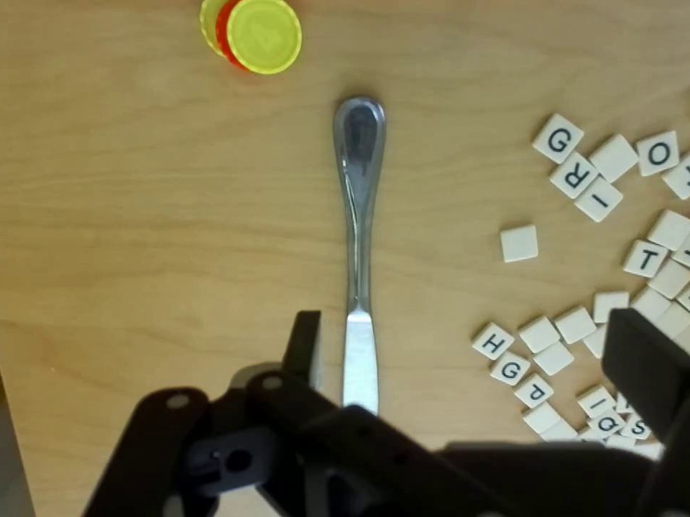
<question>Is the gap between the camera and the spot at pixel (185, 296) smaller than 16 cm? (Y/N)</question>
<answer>N</answer>
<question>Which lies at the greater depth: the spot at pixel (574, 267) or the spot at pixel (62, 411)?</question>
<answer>the spot at pixel (62, 411)</answer>
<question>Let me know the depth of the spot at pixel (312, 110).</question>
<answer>25.7 cm</answer>
